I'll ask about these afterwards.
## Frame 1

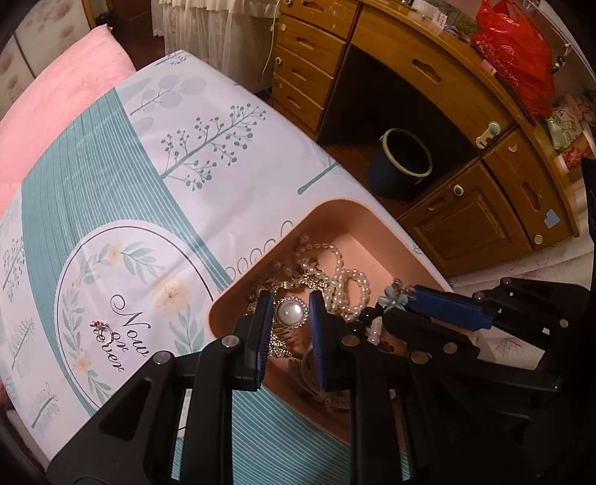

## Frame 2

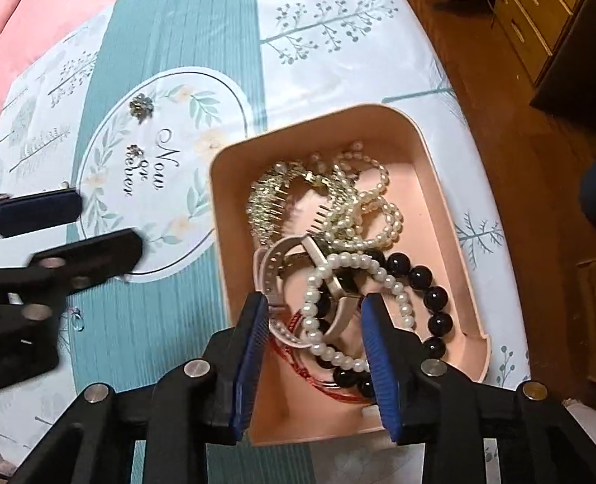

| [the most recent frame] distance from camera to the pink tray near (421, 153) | 0.186 metres. |
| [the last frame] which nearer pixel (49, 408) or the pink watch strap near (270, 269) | The pink watch strap near (270, 269). |
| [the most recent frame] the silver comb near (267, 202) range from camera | 0.224 metres. |
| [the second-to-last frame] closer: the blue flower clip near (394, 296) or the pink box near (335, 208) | The blue flower clip. |
